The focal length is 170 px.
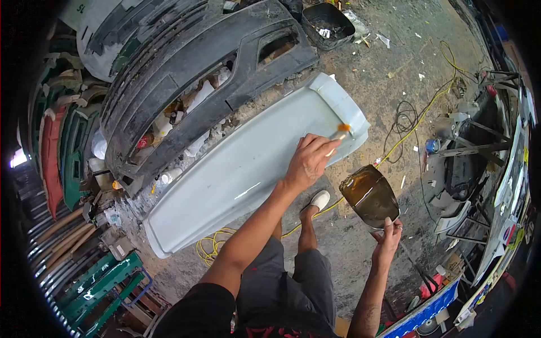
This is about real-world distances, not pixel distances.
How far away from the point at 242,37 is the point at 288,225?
1.247 m

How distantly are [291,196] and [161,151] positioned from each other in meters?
0.773

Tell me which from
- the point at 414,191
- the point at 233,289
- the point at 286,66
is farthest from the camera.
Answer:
the point at 414,191

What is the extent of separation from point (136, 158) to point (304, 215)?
134.3cm

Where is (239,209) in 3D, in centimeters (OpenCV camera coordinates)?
(-13.9, 14.6, 59.4)

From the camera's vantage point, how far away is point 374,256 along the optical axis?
355 mm

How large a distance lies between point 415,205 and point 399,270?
0.829m

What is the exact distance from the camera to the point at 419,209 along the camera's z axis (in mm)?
1171

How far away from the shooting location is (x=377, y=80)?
1.006 m

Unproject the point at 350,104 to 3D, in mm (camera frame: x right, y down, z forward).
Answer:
(196, -174, 419)

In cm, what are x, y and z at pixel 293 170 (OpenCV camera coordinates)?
(3.3, 0.6, 38.4)

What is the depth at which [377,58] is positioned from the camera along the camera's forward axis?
0.964 metres

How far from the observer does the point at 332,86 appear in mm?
423

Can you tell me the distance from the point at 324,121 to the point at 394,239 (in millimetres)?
363

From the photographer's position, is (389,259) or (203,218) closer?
(389,259)

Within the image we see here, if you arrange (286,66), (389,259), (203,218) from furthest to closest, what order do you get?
(286,66) → (203,218) → (389,259)

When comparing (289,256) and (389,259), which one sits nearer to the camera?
(389,259)

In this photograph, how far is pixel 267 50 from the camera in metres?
1.043

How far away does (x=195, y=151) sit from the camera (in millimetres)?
1142

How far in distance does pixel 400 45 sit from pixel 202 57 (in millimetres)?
1530

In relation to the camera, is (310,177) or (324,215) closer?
(310,177)

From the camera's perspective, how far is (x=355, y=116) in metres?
0.422

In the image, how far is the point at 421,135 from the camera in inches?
41.41
